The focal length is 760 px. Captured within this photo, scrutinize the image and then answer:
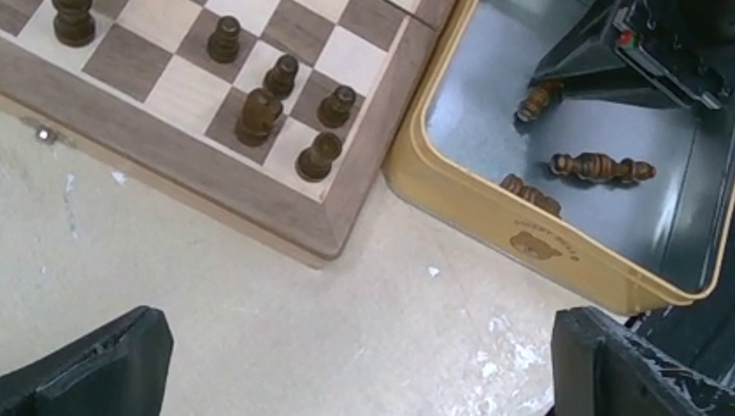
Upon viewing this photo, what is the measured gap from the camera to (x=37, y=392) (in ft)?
0.323

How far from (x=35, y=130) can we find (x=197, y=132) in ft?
0.245

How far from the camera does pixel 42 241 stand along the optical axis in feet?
1.134

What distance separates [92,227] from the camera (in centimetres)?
35.4

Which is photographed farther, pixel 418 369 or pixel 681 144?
pixel 681 144

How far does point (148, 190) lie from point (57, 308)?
0.067 m

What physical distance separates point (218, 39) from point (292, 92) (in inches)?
1.66

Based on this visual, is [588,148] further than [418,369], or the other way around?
[588,148]

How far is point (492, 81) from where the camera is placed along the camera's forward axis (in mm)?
442

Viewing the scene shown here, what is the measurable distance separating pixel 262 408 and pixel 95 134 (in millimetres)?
146

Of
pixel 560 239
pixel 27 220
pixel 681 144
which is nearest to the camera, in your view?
pixel 27 220

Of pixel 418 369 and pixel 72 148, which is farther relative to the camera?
pixel 418 369

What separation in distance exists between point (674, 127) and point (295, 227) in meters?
0.267

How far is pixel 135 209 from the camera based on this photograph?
362 mm

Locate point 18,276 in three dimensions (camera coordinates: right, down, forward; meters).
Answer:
(-0.153, 0.030, 0.339)

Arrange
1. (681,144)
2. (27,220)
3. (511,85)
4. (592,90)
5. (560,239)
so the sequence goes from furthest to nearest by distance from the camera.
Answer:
(681,144), (511,85), (592,90), (560,239), (27,220)

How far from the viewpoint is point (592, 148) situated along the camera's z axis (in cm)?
45.1

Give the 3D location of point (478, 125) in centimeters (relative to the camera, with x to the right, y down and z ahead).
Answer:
(6.4, -4.8, 43.1)

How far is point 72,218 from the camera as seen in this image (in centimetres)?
35.3

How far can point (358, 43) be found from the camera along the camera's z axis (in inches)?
15.57

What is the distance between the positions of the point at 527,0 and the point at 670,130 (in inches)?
4.92

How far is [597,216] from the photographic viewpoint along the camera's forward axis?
0.438 m

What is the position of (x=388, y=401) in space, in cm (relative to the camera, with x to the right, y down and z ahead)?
(1.1, 9.5, 37.5)
